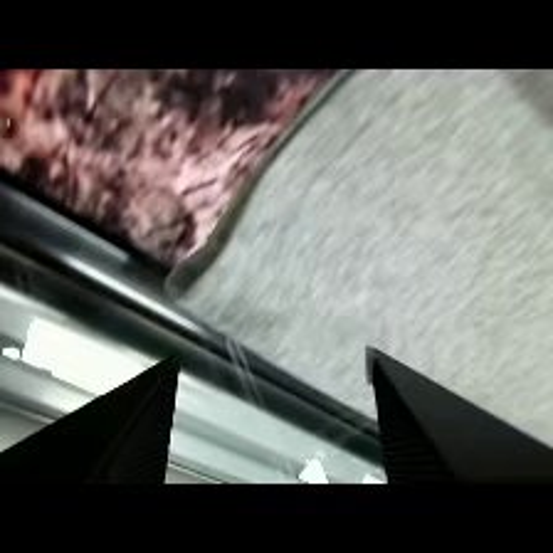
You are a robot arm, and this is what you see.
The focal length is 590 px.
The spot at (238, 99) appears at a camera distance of 0.171 m.
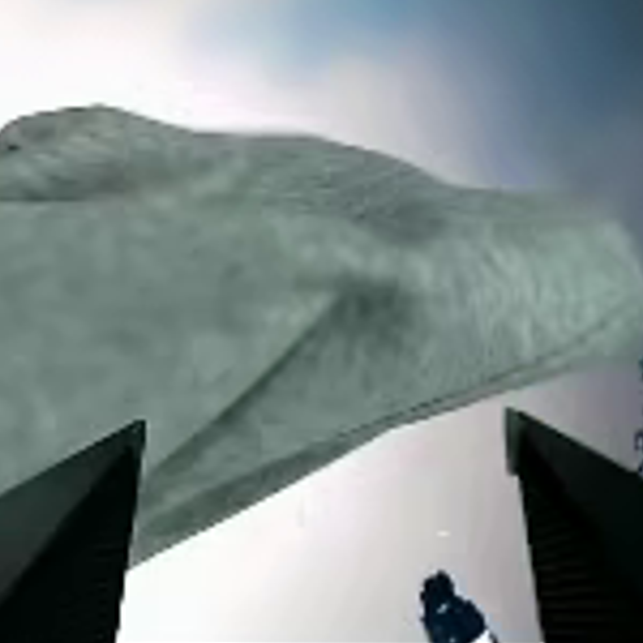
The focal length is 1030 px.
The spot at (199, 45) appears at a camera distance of 0.307 m.
